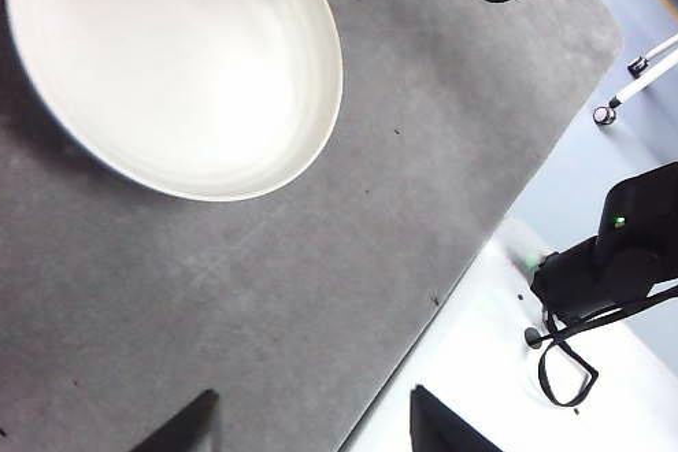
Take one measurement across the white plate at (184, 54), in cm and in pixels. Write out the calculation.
True span: about 23.3 cm
Edge pixels: (25, 64), (341, 64)
Apparent span = 341 - 25 = 316 px
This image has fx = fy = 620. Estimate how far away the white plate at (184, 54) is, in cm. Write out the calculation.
Distance from the camera = focal length * true span / apparent span = 620 * 23.3 / 316 = 45.7 cm
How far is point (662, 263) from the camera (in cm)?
44.2
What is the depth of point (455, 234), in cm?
54.8
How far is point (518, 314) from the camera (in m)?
0.546
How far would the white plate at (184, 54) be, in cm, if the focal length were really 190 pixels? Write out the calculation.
Distance from the camera = focal length * true span / apparent span = 190 * 23.3 / 316 = 14.0 cm
